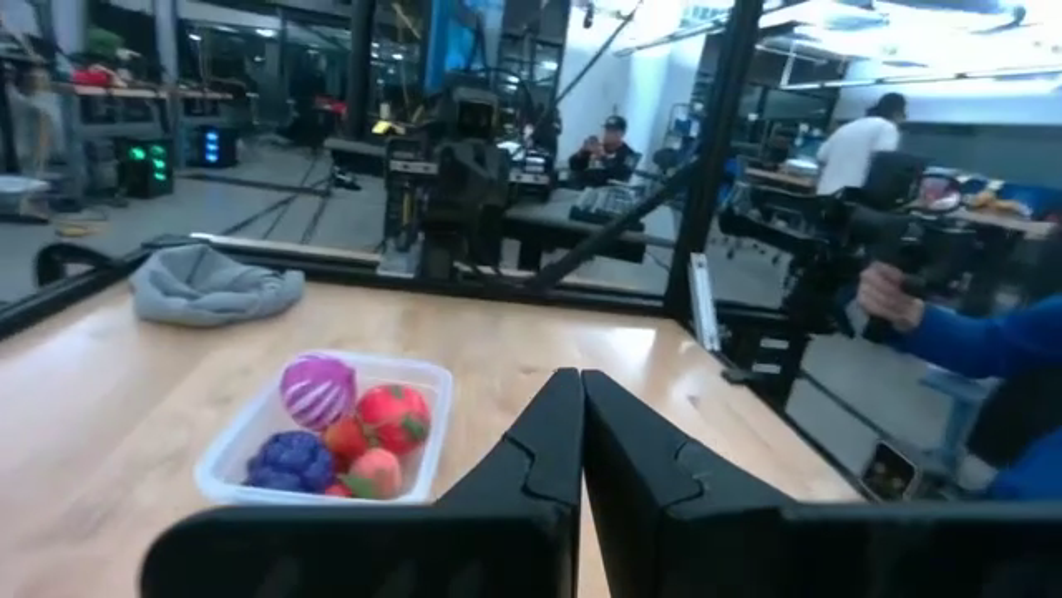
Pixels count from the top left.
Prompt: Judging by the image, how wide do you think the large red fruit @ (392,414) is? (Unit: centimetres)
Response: Probably around 4.5cm.

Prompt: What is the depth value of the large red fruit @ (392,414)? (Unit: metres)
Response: 0.367m or so.

